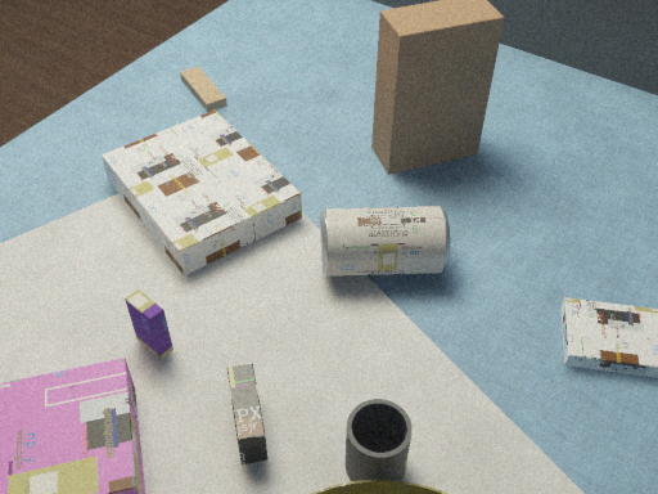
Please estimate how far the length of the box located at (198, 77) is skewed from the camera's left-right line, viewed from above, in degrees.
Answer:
Approx. 59 degrees.
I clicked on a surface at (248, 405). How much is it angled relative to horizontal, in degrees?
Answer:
Approx. 0 degrees.
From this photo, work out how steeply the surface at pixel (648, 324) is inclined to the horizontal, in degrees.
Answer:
Approx. 0 degrees.
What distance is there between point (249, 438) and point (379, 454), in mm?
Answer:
Approx. 103 mm.
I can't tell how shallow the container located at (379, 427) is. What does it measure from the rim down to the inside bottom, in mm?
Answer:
Approx. 52 mm.
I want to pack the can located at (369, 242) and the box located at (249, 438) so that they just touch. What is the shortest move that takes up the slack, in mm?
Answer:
Approx. 131 mm.
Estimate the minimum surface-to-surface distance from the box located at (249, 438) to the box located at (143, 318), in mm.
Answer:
Approx. 73 mm.
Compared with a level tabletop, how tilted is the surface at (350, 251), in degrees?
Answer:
Approx. 60 degrees.
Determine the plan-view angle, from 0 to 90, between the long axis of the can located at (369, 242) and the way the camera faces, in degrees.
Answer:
Approx. 87 degrees.
